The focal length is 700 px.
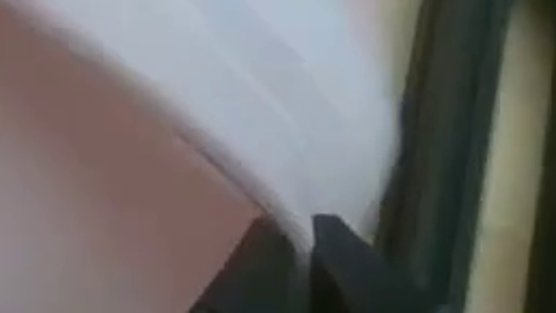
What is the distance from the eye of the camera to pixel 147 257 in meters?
0.144

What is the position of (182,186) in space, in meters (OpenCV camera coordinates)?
(-0.020, 0.006, 0.143)

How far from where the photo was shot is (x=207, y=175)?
0.143 meters

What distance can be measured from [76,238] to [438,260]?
0.300 ft

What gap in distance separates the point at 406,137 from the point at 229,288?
12.2 centimetres

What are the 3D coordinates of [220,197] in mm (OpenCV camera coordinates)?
(-12, 8, 143)

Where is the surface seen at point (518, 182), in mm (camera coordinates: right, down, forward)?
(72, 8, 213)

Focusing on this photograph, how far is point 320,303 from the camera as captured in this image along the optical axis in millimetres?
90

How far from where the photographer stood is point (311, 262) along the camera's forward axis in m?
0.090

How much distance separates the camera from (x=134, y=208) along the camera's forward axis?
144 mm

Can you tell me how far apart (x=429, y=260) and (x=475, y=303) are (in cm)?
2.8

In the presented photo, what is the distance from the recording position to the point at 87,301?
5.59 inches

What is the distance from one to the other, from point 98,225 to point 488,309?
0.115m

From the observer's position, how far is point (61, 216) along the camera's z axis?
14.3 centimetres

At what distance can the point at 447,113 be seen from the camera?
0.185 metres

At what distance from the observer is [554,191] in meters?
0.213
